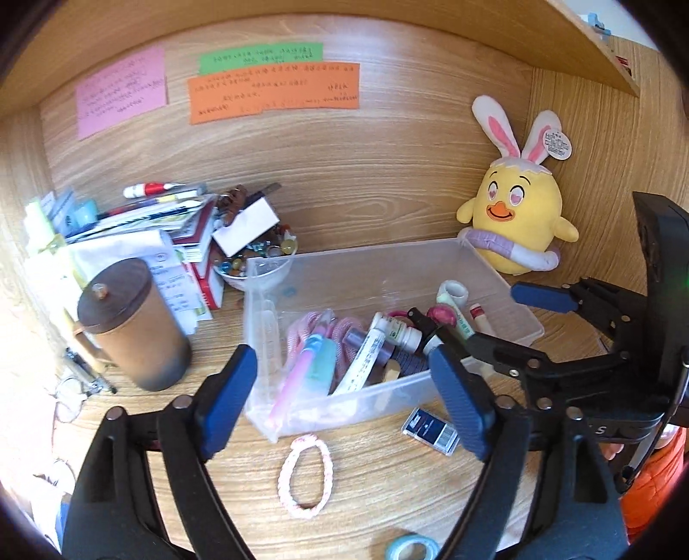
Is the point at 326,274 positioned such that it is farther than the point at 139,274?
Yes

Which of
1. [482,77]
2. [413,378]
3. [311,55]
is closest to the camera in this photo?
[413,378]

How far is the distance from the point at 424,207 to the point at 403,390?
1.045 feet

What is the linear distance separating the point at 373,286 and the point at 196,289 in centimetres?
20.6

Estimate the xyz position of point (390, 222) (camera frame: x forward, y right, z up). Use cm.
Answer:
(40.8, 7.3, 8.8)

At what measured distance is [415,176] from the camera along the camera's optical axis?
1.204 feet

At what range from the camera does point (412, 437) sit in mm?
195

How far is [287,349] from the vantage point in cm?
26.4

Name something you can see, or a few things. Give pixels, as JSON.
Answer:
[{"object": "pale blue tape roll", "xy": [411, 546]}, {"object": "clear plastic bin", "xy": [495, 280]}]

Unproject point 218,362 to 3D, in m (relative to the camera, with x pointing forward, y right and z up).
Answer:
(0.249, -0.133, -0.089)

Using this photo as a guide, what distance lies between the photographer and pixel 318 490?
0.159 metres

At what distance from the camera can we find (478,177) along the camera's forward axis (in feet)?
1.280

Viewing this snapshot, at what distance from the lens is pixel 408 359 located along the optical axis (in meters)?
0.221

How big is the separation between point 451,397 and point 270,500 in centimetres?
17.6

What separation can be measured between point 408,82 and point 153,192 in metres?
0.358

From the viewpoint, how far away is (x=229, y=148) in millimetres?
275

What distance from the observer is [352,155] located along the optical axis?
0.326 m
